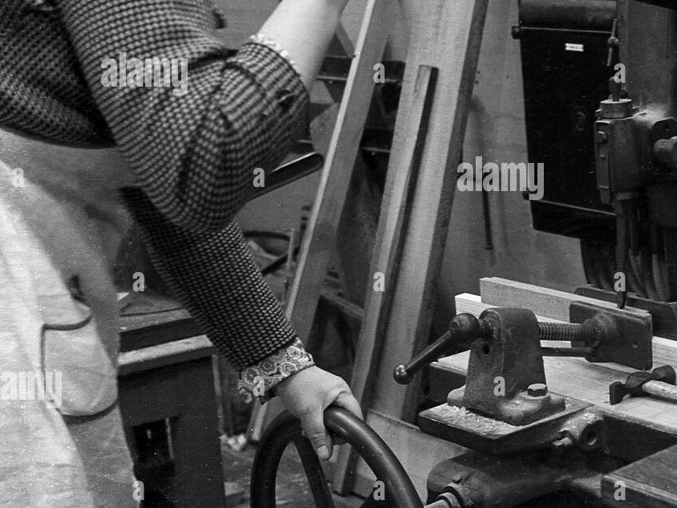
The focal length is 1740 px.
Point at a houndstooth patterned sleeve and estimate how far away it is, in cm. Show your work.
Position in the image: (218, 289)
Opposite edges: (128, 188), (295, 371)
Size in the image = sqrt((295 - 128)^2 + (371 - 188)^2) = 248 px
Physical size: about 35.1 cm
Depth = focal length * physical size / size in the image = 1740 * 35.1 / 248 = 246.3 cm
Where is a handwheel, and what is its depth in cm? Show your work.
Position in the image: (315, 473)
Opposite edges: (254, 456), (413, 483)
Size in the image = sqrt((413 - 254)^2 + (483 - 456)^2) = 161 px
Physical size: about 21.5 cm
Depth = focal length * physical size / size in the image = 1740 * 21.5 / 161 = 232.4 cm
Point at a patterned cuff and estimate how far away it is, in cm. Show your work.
Position in the image: (273, 371)
Opposite edges: (240, 392), (306, 351)
Size in the image = sqrt((306 - 240)^2 + (392 - 351)^2) = 78 px
Physical size: about 11.2 cm
Depth = focal length * physical size / size in the image = 1740 * 11.2 / 78 = 249.8 cm
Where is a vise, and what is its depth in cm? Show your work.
Position in the image: (521, 382)
Opposite edges: (421, 413), (650, 338)
Size in the image = sqrt((650 - 421)^2 + (413 - 338)^2) = 241 px
Physical size: about 35.5 cm
Depth = focal length * physical size / size in the image = 1740 * 35.5 / 241 = 256.3 cm
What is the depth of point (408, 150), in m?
4.360
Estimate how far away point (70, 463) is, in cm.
212.2
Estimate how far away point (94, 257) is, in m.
2.176
